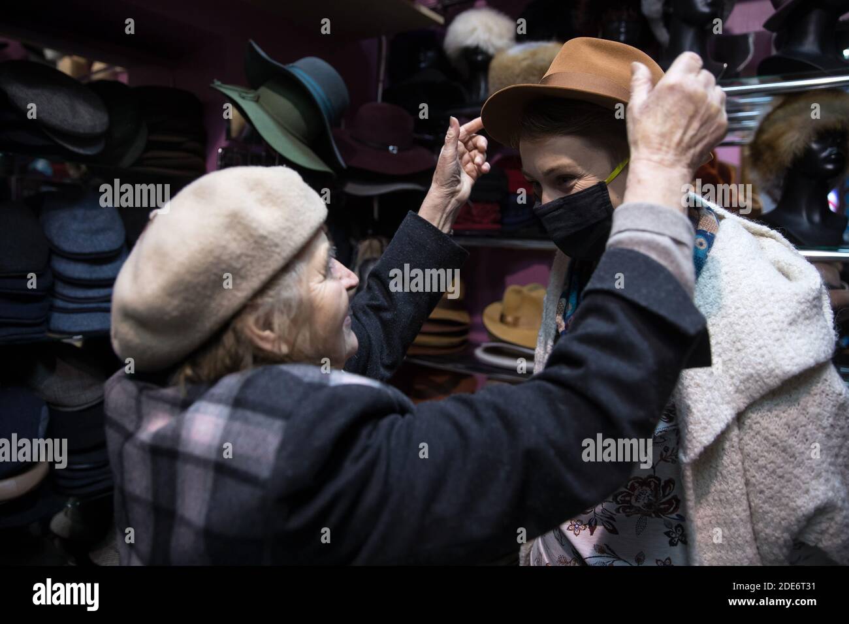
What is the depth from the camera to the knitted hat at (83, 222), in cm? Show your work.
Opposite edges: (42, 226), (124, 226)
True size across the view ≈ 33.3 cm
Size in the image = 124 - 42 = 82 px
Focal length ≈ 520 px
Distance = focal length × true size / size in the image = 520 × 33.3 / 82 = 211.2 cm
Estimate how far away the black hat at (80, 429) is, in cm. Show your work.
Opposite edges: (48, 426), (104, 426)
True size across the view ≈ 22.6 cm
Size in the image = 104 - 48 = 56 px
Distance = focal length × true size / size in the image = 520 × 22.6 / 56 = 209.9 cm
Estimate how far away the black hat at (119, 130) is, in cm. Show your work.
Opposite edges: (114, 81), (124, 168)
True size across the view ≈ 37.5 cm
Size in the image = √((124 - 114)² + (168 - 81)²) = 88 px
Distance = focal length × true size / size in the image = 520 × 37.5 / 88 = 221.6 cm
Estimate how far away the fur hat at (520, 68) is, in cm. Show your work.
Opposite edges: (488, 68), (560, 48)
True size across the view ≈ 30.6 cm
Size in the image = √((560 - 488)² + (68 - 48)²) = 75 px
Distance = focal length × true size / size in the image = 520 × 30.6 / 75 = 212.2 cm
